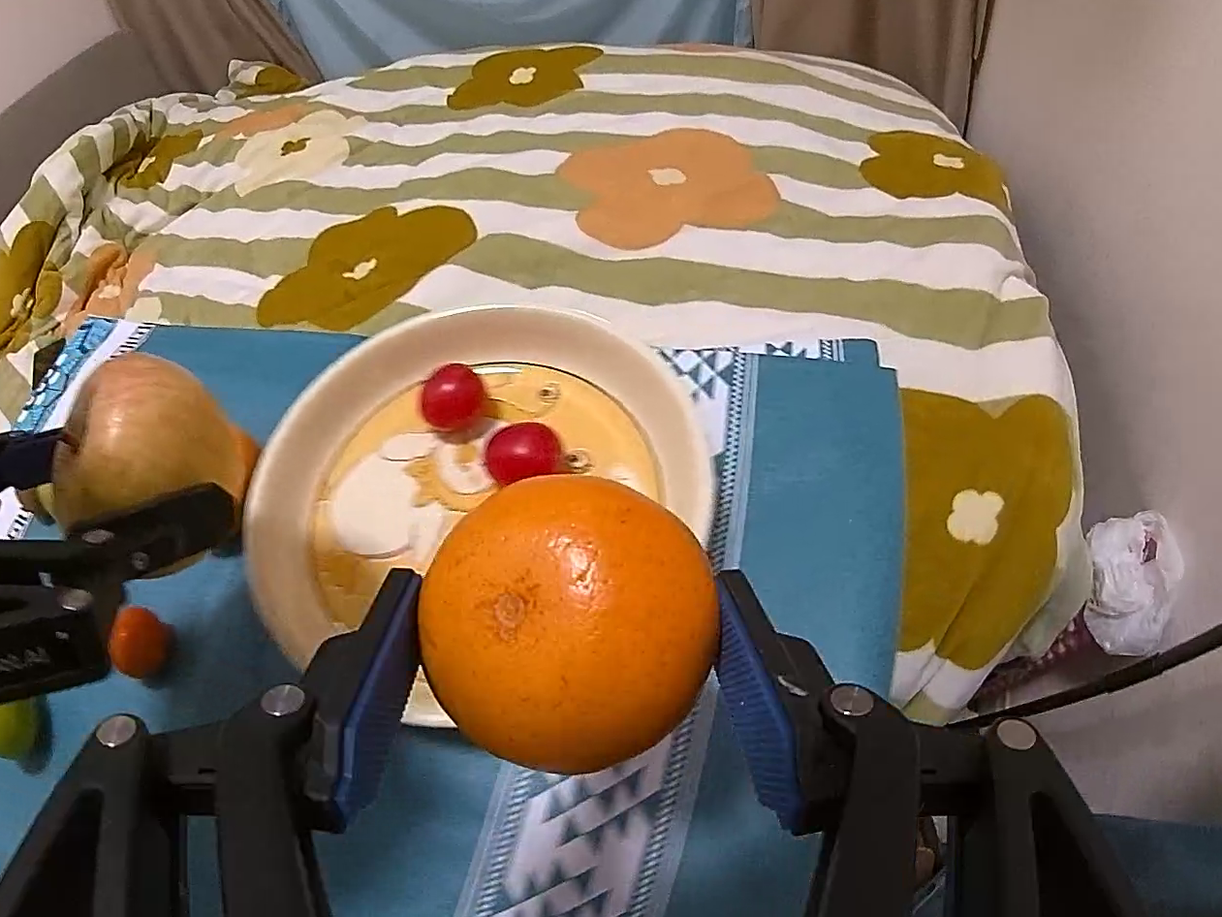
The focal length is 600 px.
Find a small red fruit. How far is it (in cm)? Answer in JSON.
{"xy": [520, 451], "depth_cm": 24.5}
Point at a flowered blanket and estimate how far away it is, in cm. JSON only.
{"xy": [682, 193], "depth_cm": 69.0}
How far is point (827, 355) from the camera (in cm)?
28.9
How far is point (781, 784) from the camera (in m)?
0.065
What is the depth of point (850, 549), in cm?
21.9
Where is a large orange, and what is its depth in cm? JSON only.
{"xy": [569, 600], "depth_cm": 9.1}
